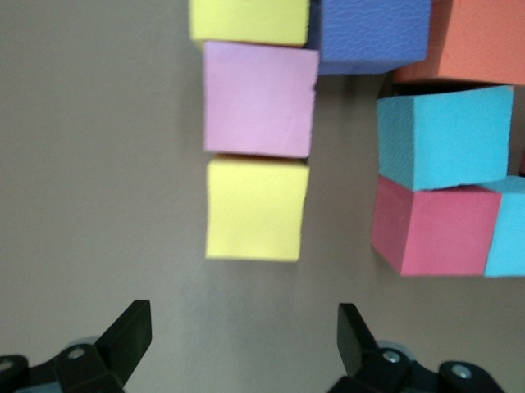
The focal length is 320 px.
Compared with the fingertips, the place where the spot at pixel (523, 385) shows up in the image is lower.
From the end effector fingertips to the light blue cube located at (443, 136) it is 6 inches.
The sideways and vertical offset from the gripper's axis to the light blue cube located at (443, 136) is 5 inches to the right and 4 inches up.
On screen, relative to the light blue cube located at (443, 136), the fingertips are lower.
